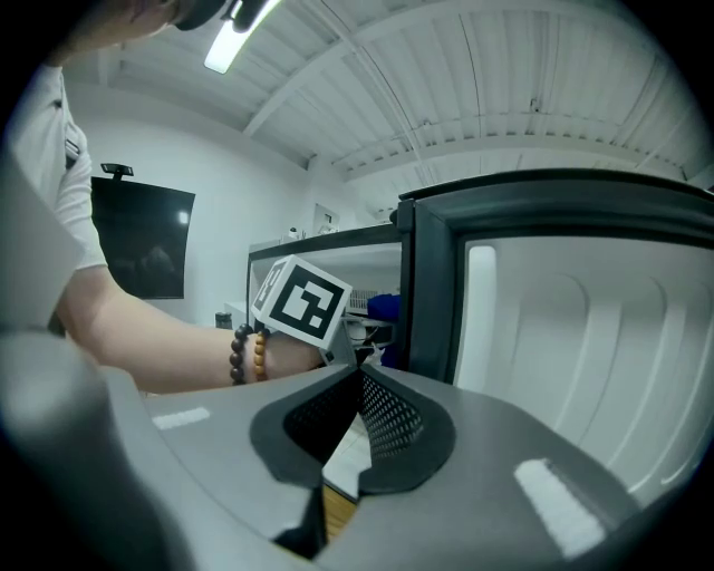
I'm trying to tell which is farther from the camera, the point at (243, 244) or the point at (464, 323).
The point at (243, 244).

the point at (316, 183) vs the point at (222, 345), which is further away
The point at (316, 183).

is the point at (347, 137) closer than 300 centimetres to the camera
Yep.

